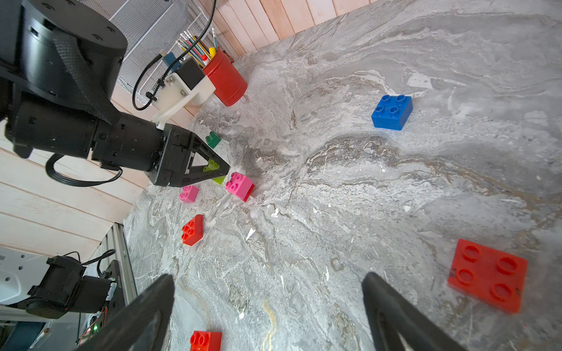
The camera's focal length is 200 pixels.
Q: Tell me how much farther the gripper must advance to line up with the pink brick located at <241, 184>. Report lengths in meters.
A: about 0.219 m
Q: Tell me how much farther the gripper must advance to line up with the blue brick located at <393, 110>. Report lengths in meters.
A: about 0.175 m
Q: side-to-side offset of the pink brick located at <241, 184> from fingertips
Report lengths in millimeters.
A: left: 50 mm
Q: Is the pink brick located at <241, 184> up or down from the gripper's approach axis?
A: down
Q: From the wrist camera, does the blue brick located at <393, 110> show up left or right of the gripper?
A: right
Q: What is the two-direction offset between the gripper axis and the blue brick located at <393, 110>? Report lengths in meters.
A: right: 0.143 m, up: 0.047 m
